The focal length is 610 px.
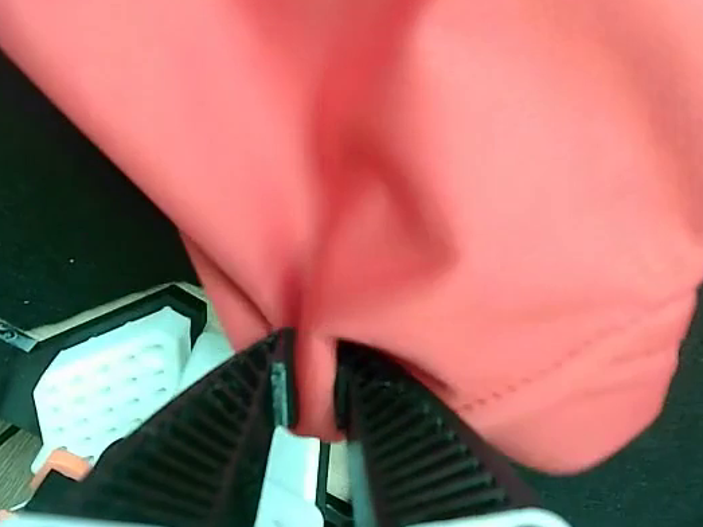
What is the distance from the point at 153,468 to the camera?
0.297 ft

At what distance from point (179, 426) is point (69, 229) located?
12.4 cm

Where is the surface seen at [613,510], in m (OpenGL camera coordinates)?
(0.106, -0.100, -0.255)

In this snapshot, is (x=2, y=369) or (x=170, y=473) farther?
(x=2, y=369)

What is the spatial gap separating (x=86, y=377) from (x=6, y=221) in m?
0.06

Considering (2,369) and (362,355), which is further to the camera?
(2,369)

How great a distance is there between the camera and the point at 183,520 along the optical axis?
82mm

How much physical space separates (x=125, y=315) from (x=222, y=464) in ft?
0.43

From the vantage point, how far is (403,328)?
121mm

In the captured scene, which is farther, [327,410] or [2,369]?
[2,369]

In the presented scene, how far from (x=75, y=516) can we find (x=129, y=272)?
13.6 centimetres

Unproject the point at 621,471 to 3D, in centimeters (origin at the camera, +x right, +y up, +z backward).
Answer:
(10.5, -8.1, -24.5)

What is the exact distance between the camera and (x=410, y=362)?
122mm

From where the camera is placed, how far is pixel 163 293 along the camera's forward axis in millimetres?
208

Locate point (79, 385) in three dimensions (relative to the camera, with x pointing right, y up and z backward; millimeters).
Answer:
(-94, -42, -208)

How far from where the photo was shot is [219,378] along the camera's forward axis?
0.11 m

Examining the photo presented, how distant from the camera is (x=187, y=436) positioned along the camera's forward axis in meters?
0.10

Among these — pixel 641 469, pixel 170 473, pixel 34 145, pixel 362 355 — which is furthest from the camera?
pixel 641 469

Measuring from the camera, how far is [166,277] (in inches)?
8.11

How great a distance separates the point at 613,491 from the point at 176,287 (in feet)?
0.62

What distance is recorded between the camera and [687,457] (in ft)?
0.80

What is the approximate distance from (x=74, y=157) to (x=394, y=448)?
14.3 cm

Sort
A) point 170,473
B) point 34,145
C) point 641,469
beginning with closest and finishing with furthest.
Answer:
point 170,473, point 34,145, point 641,469
